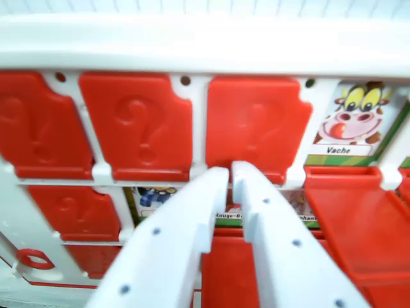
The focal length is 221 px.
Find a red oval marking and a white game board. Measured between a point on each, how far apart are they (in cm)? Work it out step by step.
Red oval marking: pixel (35, 258), depth ≈ 11.5 cm
White game board: pixel (192, 45), depth ≈ 4.8 cm
Gap across the image ≈ 11.8 cm
Depth gap = 11.5 - 4.8 = 6.7 cm
Total distance = √(gap across the image² + depth gap²) = √(11.8² + 6.7²) = 13.6 cm
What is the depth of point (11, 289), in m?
0.140
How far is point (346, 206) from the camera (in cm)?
6.5
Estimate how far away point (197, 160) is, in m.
0.070
